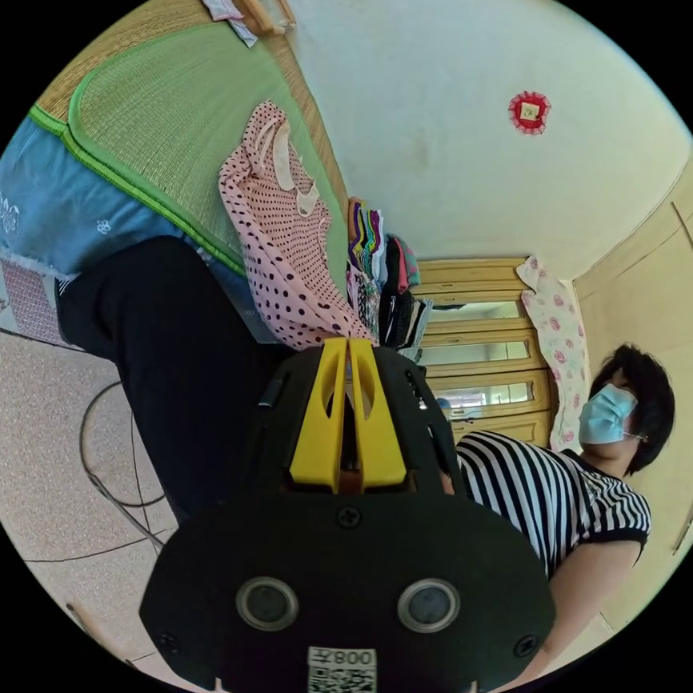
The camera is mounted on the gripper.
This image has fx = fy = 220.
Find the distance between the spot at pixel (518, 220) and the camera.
174.7 centimetres.

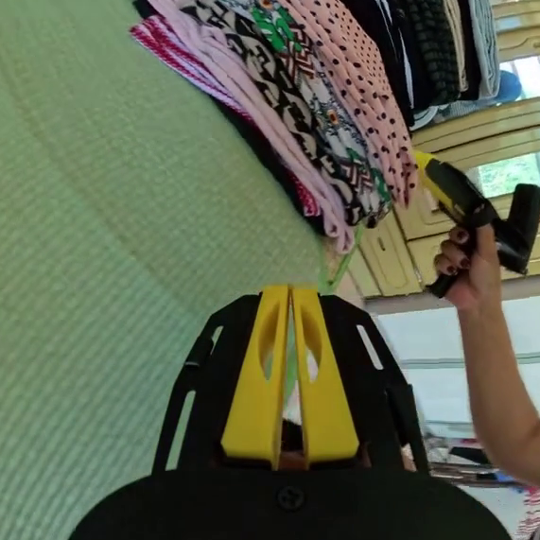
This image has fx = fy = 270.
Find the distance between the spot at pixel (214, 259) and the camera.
29.3 centimetres.

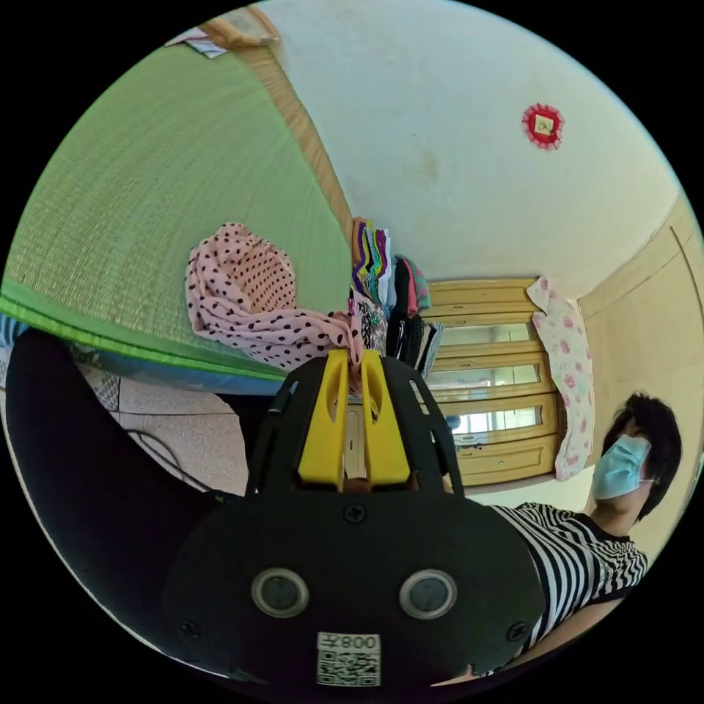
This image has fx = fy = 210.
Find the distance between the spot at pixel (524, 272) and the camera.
193.5 centimetres.

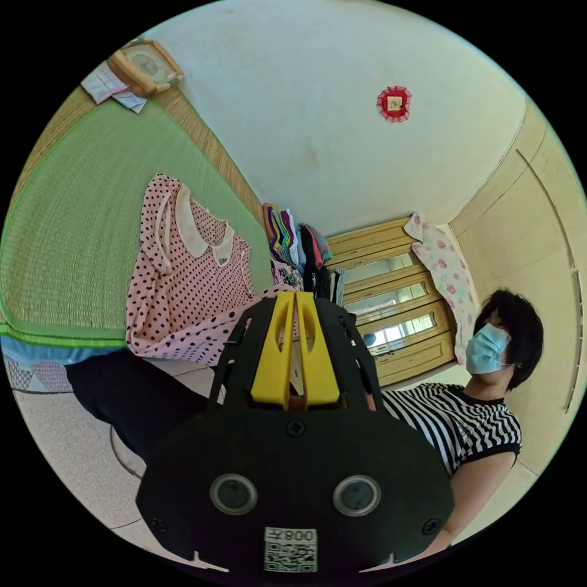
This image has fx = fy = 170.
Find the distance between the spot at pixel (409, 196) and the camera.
189.3 centimetres.

